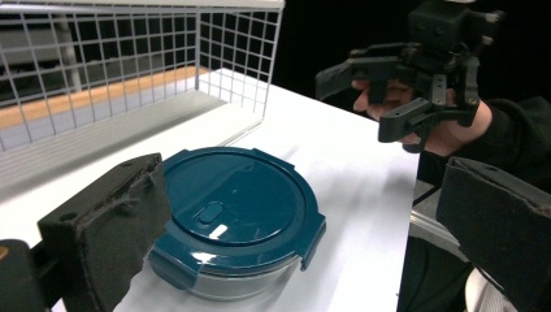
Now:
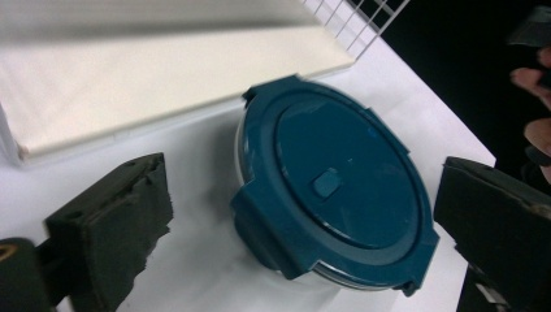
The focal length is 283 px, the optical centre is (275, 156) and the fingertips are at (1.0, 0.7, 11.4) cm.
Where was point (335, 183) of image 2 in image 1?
[219, 210]
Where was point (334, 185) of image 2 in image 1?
[218, 211]
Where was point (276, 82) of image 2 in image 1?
[171, 158]
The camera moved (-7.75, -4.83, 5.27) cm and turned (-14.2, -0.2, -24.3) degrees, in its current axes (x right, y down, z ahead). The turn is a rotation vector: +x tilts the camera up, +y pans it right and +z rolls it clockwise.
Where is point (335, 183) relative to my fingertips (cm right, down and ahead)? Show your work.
Match in image 1: (219, 210)
Lens distortion: small
Corrected for the turn = (219, 210) rotated by (14.2, 0.2, 24.3) degrees = (218, 114)
Disparity in x = 218 - 335 = -117 px
Pixels from centre = 218 - 275 = -57 px
Depth = (focal length * move right - pixels from centre * move ahead) / disparity = (283 * (-7.75) - (-57) * 5.27) / (-117) = (-2193.25 - (-300.39)) / (-117) = -1892.86 / (-117) = 16.2 cm
Right of the camera = (x - centre x) * depth / focal length = (335 - 275) * 16.2 / 283 = 3.4 cm
Down from the camera = (y - centre y) * depth / focal length = (183 - 156) * 16.2 / 283 = 1.5 cm
Offset = (right, down, depth) - fingertips = (3.4, 1.5, 16.2) - (1.0, 0.7, 11.4) = (2.4, 0.8, 4.8) cm
Between the fingers? no
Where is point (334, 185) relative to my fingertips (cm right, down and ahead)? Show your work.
Match in image 1: (218, 211)
Lens distortion: small
Corrected for the turn = (218, 211) rotated by (14.2, 0.2, 24.3) degrees = (217, 114)
Disparity in x = 217 - 334 = -117 px
Pixels from centre = 217 - 275 = -58 px
Depth = (focal length * move right - pixels from centre * move ahead) / disparity = (283 * (-7.75) - (-58) * 5.27) / (-117) = (-2193.25 - (-305.66)) / (-117) = -1887.59 / (-117) = 16.1 cm
Right of the camera = (x - centre x) * depth / focal length = (334 - 275) * 16.1 / 283 = 3.4 cm
Down from the camera = (y - centre y) * depth / focal length = (185 - 156) * 16.1 / 283 = 1.6 cm
Offset = (right, down, depth) - fingertips = (3.4, 1.6, 16.1) - (1.0, 0.7, 11.4) = (2.4, 0.9, 4.7) cm
Between the fingers? no
